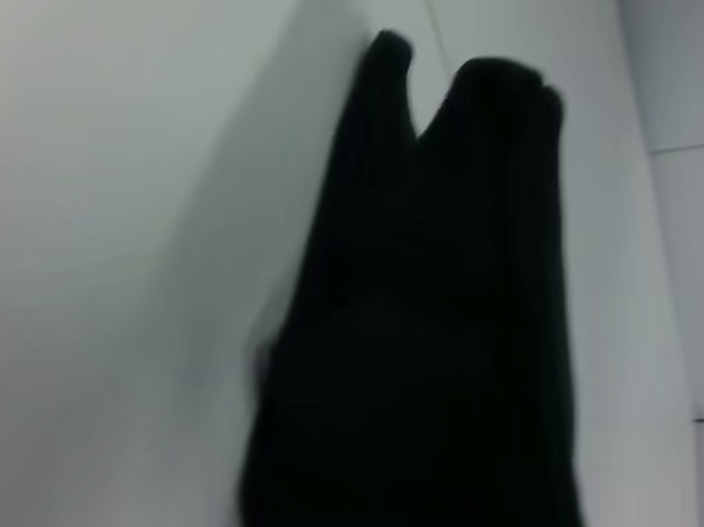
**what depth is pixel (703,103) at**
101.1 cm

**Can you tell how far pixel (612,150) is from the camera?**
81.0 cm

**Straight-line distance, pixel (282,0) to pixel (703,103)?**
84.3 cm

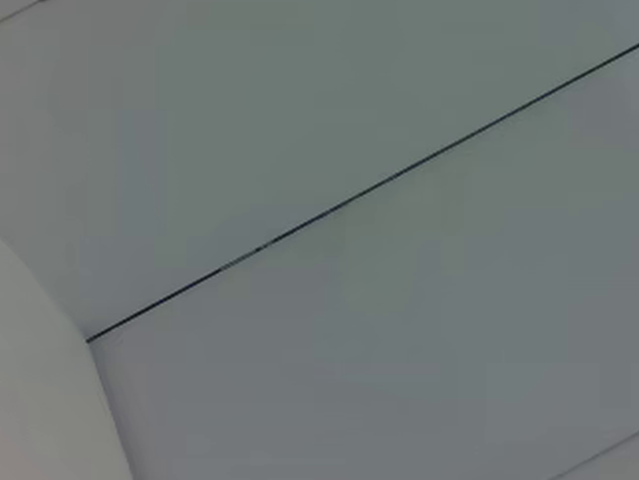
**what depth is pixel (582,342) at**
111.4 cm

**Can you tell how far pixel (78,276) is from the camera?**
122.4 cm

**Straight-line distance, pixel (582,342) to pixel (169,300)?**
43.9 cm

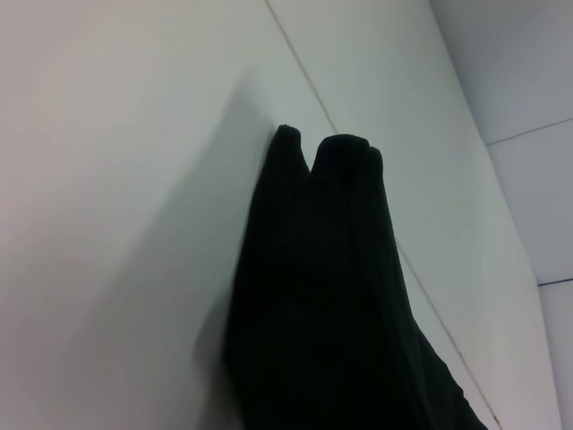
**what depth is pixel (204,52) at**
23.5 cm

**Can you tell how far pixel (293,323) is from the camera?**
20.2 cm

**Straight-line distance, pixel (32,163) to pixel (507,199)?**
104.3 cm

